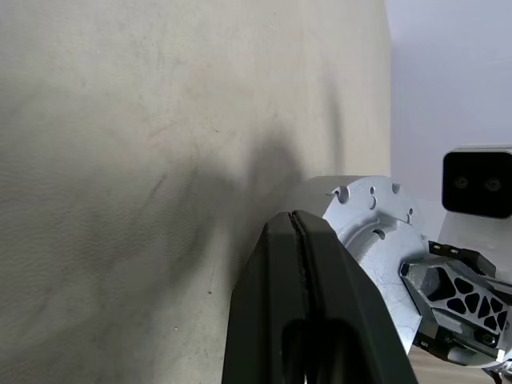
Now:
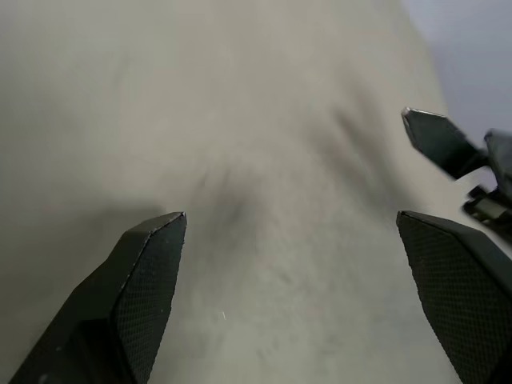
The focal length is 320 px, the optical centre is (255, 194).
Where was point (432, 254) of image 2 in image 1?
on the gripper
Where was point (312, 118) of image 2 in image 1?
[296, 49]
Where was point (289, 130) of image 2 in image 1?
[271, 51]
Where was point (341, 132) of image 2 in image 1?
[319, 78]
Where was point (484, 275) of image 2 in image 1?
on the gripper
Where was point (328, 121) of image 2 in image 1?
[310, 60]
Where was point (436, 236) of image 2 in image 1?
on the gripper
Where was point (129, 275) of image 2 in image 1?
on the gripper
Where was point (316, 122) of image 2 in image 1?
[299, 55]
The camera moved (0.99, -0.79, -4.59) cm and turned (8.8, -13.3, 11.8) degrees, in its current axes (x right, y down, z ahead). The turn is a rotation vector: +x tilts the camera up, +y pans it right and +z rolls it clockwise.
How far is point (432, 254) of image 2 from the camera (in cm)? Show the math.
Match in image 1: it moves with the camera, so can't triangulate
Depth by eye ≈ 8.4 cm
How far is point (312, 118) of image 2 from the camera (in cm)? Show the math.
Match in image 1: (296, 49)
Lens distortion: small
With the camera's turn undone = (296, 49) rotated by (-8.8, 13.3, -11.8) degrees = (344, 87)
Parallax in x = 344 - 312 = 32 px
Pixels from centre = 344 - 255 = 89 px
Depth = (focal length × move right - pixels from centre × move ahead) / parallax = (320 × 0.99 - 89 × (-4.59)) / 32 = (316.8 - (-408.51)) / 32 = 725.31 / 32 = 22.7 cm
